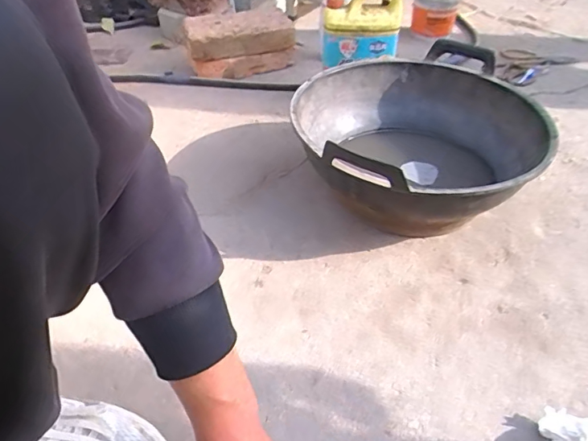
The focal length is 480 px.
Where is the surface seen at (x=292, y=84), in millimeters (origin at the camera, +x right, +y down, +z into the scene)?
(-4, -301, 1065)

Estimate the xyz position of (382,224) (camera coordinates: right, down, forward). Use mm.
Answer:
(131, 7, 711)

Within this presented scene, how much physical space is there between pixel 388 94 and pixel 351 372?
0.55 meters

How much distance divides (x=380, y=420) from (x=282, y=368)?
12.0 cm

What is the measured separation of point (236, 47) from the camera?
1044mm

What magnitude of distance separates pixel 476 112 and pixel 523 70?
47.0 centimetres

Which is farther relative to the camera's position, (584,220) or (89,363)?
(584,220)

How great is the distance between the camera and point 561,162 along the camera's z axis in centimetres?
89.8

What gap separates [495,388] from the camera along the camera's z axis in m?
0.55

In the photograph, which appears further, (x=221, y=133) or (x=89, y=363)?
(x=221, y=133)

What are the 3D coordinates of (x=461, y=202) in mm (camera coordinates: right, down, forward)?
(211, -23, 608)

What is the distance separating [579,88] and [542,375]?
89.2 centimetres

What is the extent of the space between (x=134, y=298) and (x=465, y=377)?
40.0cm

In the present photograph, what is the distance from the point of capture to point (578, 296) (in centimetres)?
65.2

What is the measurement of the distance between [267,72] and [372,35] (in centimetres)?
29.2

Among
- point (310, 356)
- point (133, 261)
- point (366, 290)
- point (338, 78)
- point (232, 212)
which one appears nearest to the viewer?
point (133, 261)

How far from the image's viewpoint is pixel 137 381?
540 mm

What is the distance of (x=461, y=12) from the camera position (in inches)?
58.18

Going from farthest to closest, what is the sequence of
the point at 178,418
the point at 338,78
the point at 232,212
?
the point at 338,78 → the point at 232,212 → the point at 178,418

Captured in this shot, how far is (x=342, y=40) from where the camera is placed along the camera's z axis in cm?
92.9

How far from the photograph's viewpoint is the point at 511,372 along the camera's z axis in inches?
22.13

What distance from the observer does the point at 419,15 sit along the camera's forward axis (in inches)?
51.40

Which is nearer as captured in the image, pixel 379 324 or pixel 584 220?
pixel 379 324
